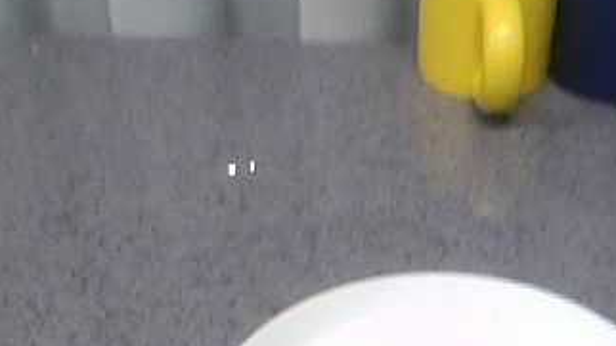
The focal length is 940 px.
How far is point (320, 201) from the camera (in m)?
0.505
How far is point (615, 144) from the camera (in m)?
0.556
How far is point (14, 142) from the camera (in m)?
0.553
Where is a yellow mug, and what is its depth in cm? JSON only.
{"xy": [496, 12], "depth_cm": 54.5}
